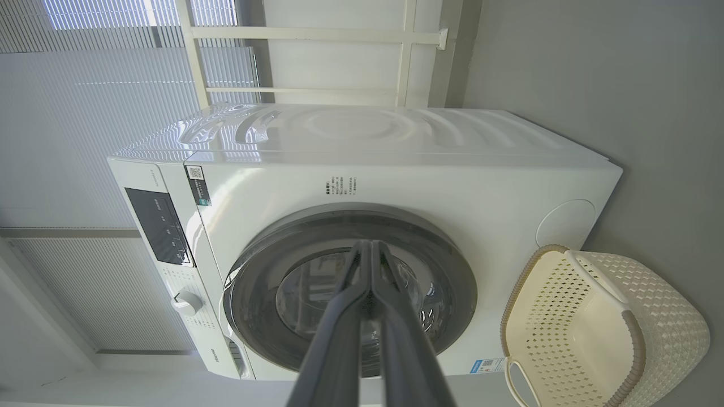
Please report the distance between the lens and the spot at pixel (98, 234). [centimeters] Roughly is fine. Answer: Around 135cm.
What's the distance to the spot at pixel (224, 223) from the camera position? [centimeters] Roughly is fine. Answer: I'd say 44cm.
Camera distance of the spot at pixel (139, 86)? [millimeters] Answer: About 1079mm.
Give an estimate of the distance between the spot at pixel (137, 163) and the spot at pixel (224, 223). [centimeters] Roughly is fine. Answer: About 15cm, straight-line.
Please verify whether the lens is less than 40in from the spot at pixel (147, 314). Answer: Nope
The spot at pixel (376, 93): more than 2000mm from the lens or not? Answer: Nope
